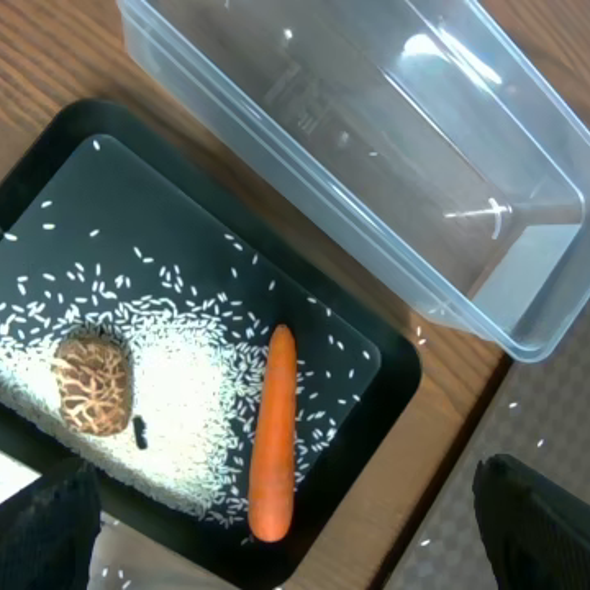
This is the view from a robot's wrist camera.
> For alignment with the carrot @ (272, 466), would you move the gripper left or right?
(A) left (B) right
A
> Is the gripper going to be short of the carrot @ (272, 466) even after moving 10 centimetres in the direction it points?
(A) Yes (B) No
A
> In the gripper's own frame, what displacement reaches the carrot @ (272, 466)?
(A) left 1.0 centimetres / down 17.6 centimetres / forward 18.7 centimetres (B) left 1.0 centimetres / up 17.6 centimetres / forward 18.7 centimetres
A
